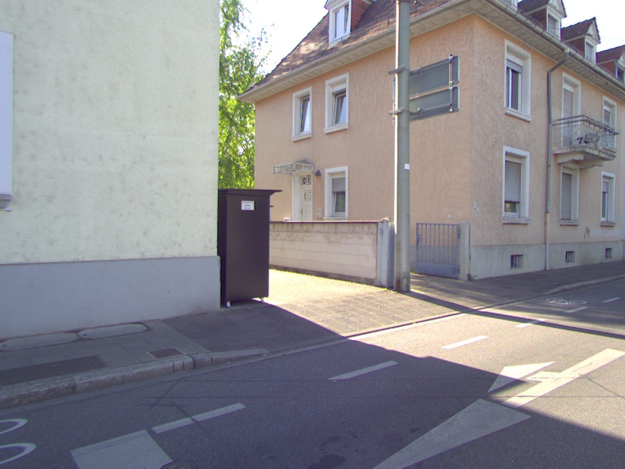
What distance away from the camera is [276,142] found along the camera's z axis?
19571mm

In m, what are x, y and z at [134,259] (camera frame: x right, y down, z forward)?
(-2.58, 0.35, 6.45)

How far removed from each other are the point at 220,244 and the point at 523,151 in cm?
1064

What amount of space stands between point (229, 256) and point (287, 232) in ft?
18.2

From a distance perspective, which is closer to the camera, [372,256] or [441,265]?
[372,256]

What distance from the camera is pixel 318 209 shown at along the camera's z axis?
1728 cm

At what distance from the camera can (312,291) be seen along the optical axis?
358 inches

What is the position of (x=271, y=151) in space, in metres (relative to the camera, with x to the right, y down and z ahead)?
(-1.89, -3.64, 19.98)

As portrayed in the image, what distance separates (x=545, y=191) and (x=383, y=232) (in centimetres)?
804

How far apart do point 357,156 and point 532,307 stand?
28.1ft

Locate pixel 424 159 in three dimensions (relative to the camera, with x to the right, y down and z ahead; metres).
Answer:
(3.43, -2.20, 13.22)

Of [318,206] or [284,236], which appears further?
[318,206]

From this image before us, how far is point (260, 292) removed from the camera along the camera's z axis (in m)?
7.85

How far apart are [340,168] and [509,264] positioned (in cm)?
665

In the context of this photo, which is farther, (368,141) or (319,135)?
(319,135)

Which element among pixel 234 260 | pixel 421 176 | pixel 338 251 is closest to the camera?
pixel 234 260

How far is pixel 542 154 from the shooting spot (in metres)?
14.5

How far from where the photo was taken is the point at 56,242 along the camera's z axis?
587 centimetres

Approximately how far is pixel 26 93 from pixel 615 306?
412 inches

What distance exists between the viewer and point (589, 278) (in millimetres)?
12405

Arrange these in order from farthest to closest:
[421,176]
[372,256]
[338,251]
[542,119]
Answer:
[542,119] > [421,176] > [338,251] > [372,256]

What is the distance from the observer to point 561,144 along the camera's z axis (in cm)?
1487

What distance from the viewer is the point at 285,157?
1906cm
